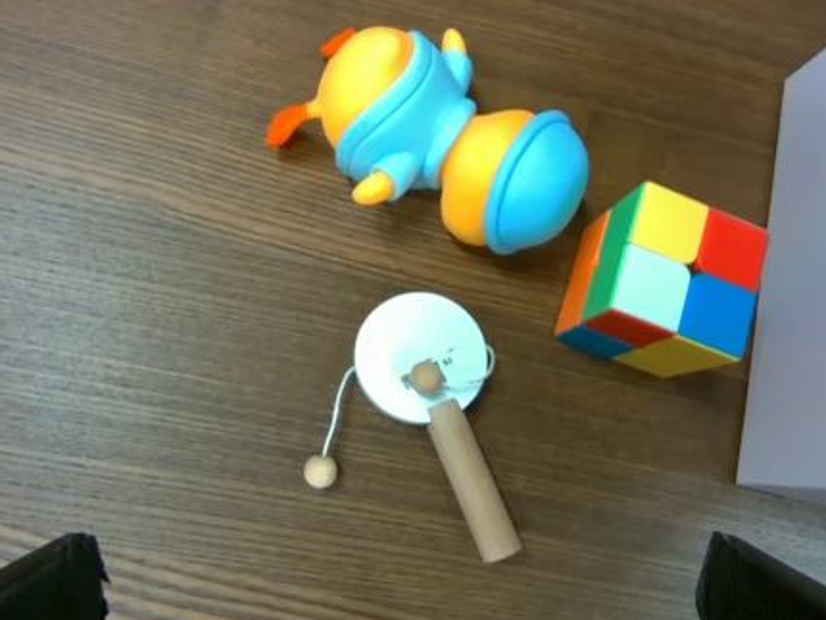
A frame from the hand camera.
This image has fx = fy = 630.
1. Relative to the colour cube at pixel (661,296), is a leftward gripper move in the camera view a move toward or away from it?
Away from.
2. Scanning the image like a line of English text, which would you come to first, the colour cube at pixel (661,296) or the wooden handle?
The wooden handle.
